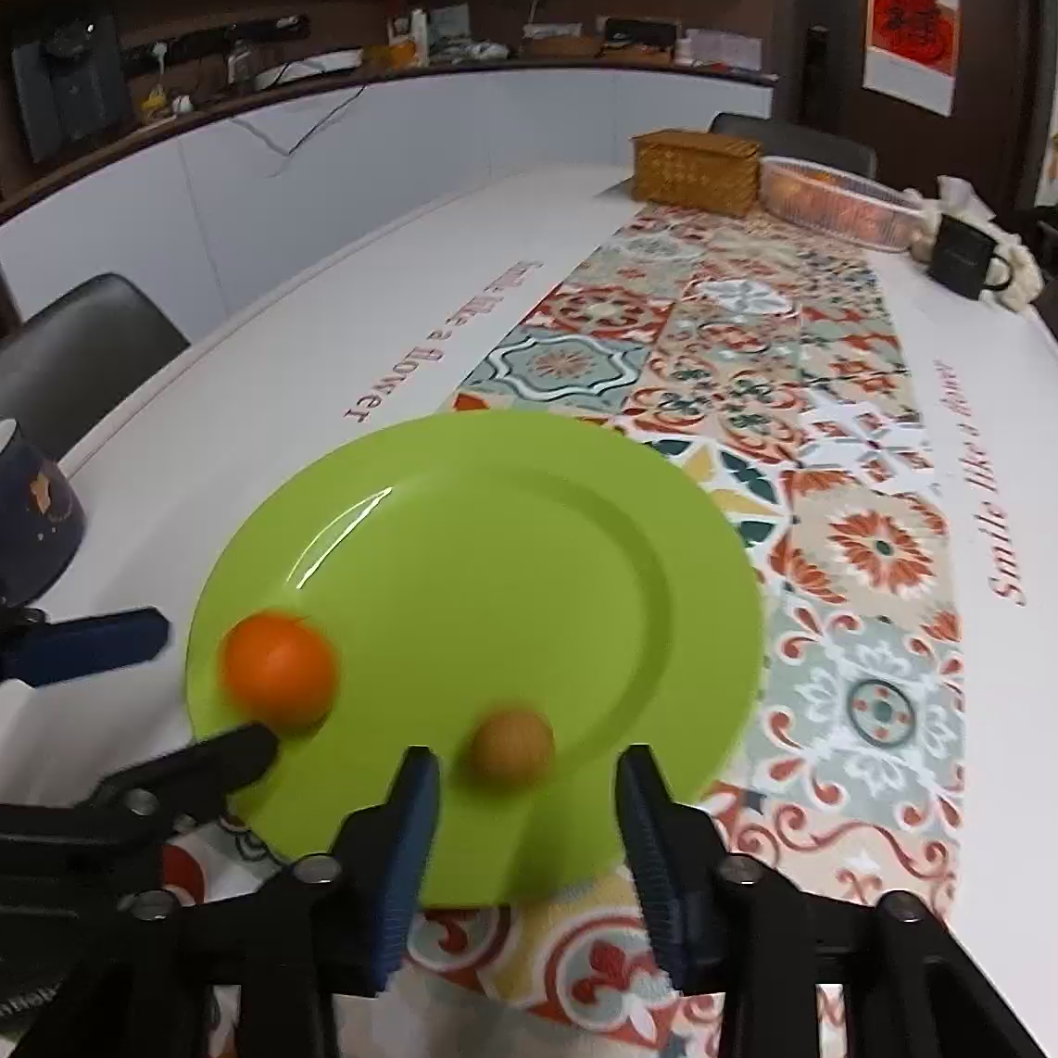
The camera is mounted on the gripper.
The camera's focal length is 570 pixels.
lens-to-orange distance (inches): 6.5
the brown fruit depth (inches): 6.3
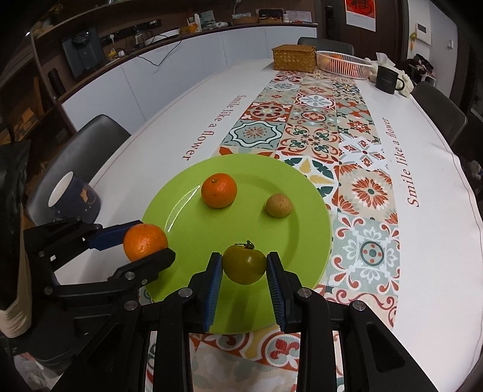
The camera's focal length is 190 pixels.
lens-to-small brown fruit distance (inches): 7.5
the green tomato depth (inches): 4.2
